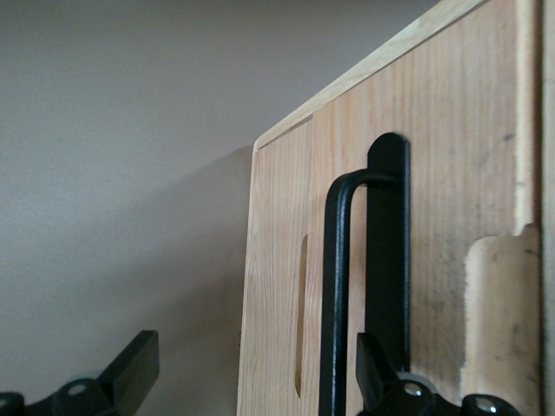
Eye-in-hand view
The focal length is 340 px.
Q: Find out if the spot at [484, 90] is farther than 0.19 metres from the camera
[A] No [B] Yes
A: [A] No
